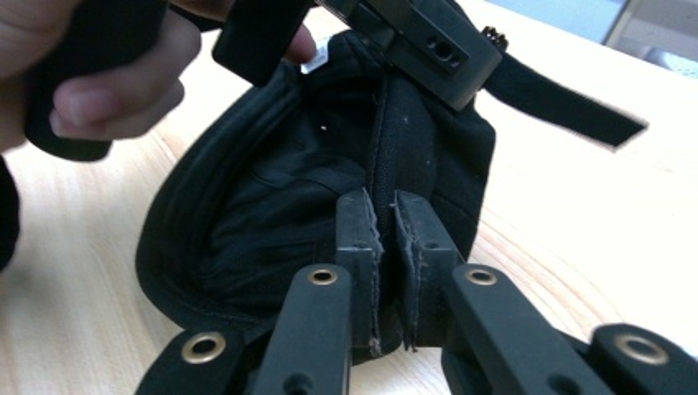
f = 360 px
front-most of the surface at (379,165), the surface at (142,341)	the surface at (379,165)
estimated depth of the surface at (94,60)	11.5 centimetres
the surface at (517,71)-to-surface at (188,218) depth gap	6.6 centimetres
